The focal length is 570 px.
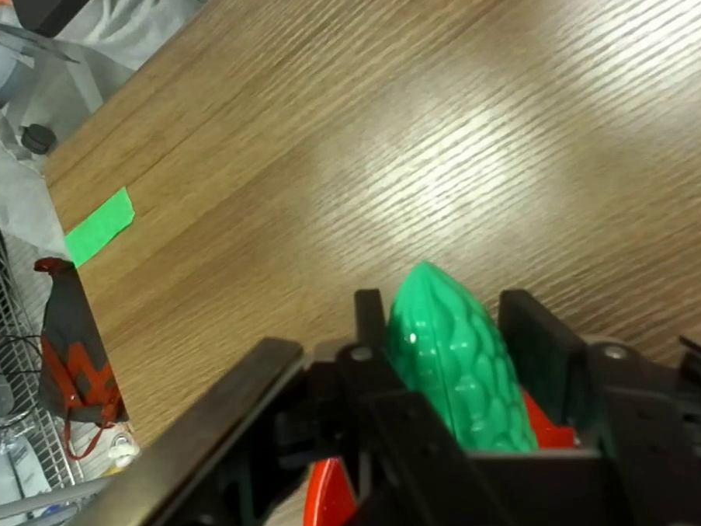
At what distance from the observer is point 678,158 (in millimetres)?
211

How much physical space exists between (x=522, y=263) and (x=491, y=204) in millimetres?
28

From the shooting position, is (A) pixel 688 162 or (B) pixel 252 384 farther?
(A) pixel 688 162

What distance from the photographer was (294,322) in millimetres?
282

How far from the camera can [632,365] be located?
0.411ft

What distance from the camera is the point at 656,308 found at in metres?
0.21

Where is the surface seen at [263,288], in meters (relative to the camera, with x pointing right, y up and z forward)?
(-0.045, -0.013, 0.292)

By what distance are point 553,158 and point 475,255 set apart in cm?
5.0

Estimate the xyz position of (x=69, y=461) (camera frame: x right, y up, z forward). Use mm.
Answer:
(-567, -401, 1145)

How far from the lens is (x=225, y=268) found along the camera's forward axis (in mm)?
304

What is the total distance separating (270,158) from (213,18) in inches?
3.60

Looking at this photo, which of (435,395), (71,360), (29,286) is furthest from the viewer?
(29,286)

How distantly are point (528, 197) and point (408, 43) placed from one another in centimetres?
9.2

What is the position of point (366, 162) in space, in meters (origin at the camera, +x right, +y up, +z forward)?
(0.008, 0.047, 0.269)

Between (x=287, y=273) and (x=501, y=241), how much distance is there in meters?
0.11

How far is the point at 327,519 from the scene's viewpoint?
21.3 centimetres

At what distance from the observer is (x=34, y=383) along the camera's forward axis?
1177mm

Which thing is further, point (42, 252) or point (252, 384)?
point (42, 252)

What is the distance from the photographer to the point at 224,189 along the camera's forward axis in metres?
0.31

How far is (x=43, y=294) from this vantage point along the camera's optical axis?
4.054 feet

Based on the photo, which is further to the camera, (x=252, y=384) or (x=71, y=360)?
(x=71, y=360)

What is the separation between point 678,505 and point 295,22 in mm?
276

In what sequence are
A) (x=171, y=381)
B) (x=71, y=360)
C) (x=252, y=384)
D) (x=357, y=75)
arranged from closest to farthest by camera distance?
(x=252, y=384) < (x=357, y=75) < (x=171, y=381) < (x=71, y=360)
